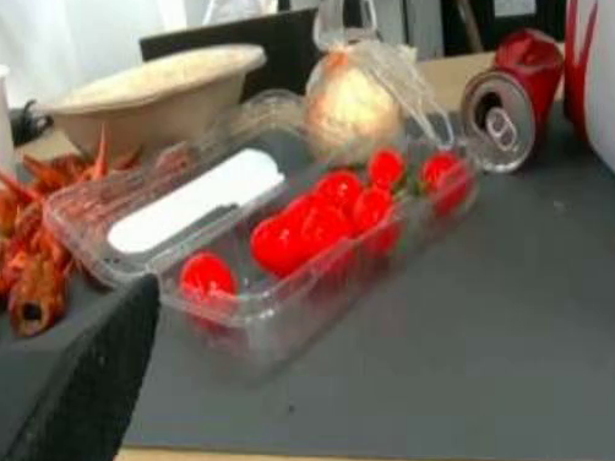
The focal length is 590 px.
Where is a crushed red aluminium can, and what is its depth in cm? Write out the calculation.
Pixel: (509, 98)
Edges: (467, 86), (548, 110)
Apparent span = √((548 - 467)² + (110 - 86)²) = 84 px
True span ≈ 5.7 cm
Distance from the camera = focal length · true span / apparent span = 590 · 5.7 / 84 = 40.0 cm
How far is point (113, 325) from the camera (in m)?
0.104
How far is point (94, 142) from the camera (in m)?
0.513
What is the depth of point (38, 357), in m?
0.092
